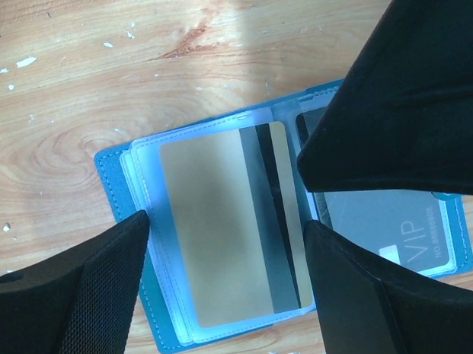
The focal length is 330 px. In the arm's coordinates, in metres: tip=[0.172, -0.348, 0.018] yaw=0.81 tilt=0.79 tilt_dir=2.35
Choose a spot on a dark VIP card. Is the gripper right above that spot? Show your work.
Dark VIP card: at (391, 221)
Spot straight below the gripper: (228, 226)
Gap right in the picture ≈ 0.073 m
Gap up in the picture ≈ 0.005 m
Picture right, in the arm's axes = (cos(yaw), sin(yaw)) = (cos(0.81), sin(0.81)) = (0.689, 0.724)
Picture up, in the arm's axes = (-sin(yaw), cos(yaw)) = (-0.724, 0.689)
Move = gap right × picture right + gap up × picture up = 0.073 × (0.689, 0.724) + 0.005 × (-0.724, 0.689) = (0.047, 0.056) m
Target = tip + move = (0.172, -0.348) + (0.047, 0.056) = (0.219, -0.292) m
Length of the move = √(0.047² + 0.056²) = 0.073 m
Lined up (within 0.02 m)? 0.073 ≥ 0.02, so no
